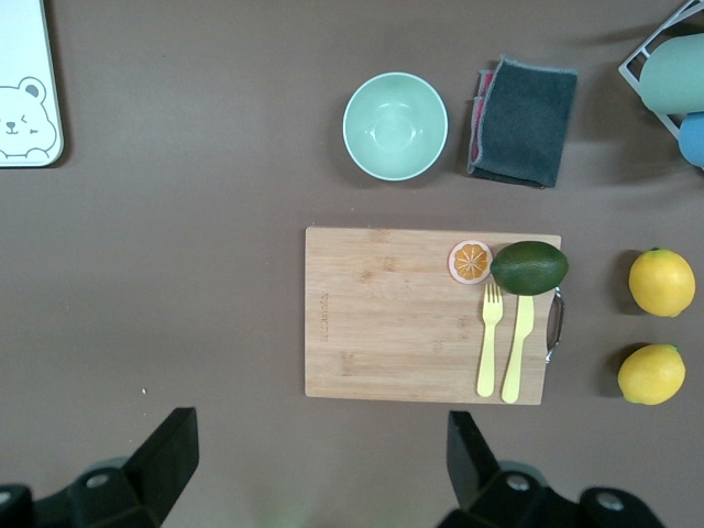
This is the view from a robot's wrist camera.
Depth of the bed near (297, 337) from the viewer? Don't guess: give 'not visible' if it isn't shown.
not visible
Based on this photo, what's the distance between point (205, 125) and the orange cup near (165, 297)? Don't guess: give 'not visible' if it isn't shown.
not visible
